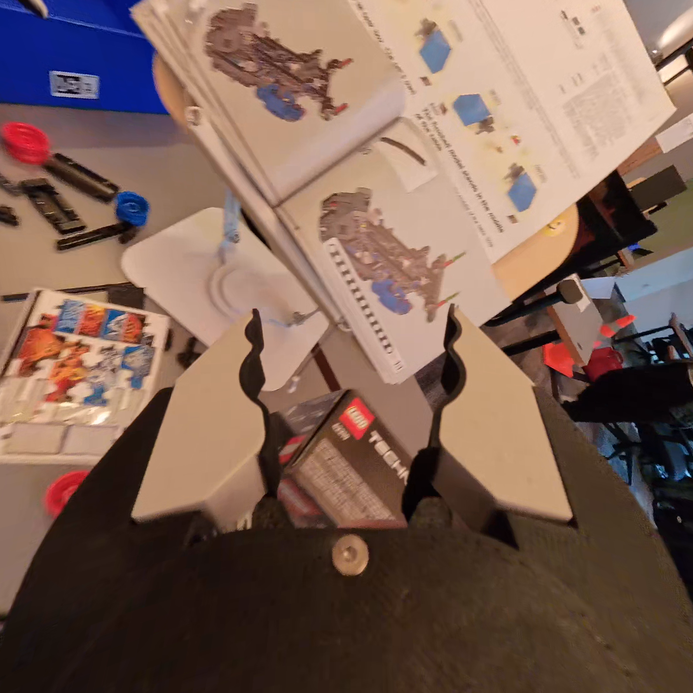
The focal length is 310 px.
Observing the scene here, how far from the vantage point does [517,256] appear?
27.0 cm

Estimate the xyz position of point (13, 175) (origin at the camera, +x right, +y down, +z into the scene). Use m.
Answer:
(-0.318, -0.164, 0.303)

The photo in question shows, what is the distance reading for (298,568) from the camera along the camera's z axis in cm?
4.9

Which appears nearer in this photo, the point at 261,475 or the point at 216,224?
the point at 261,475

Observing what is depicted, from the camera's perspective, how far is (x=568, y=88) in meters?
0.26

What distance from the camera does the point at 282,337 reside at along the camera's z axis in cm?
41.9

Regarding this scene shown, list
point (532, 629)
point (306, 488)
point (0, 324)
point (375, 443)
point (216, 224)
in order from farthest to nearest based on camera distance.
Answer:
1. point (216, 224)
2. point (0, 324)
3. point (375, 443)
4. point (306, 488)
5. point (532, 629)

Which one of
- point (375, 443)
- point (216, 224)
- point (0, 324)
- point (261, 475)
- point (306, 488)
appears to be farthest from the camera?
point (216, 224)

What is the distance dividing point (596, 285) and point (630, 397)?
6.623 ft

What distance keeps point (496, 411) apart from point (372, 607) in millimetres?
53

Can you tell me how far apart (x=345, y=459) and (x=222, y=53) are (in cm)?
30.3

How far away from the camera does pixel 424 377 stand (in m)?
1.73

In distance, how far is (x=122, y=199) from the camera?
339mm

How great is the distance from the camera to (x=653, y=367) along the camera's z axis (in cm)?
163.4

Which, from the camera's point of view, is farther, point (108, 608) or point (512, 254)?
point (512, 254)

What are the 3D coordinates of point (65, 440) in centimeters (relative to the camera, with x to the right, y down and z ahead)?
(-23.0, 7.7, 26.6)

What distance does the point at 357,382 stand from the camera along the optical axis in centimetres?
47.6

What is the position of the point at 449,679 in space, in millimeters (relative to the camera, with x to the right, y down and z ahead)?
(13, 41, 39)

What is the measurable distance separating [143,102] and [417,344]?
457 mm

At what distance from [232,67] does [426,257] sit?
20.2cm

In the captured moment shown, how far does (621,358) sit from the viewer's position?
11.032 ft

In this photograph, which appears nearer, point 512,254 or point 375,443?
point 375,443

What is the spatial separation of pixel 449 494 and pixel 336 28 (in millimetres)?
305
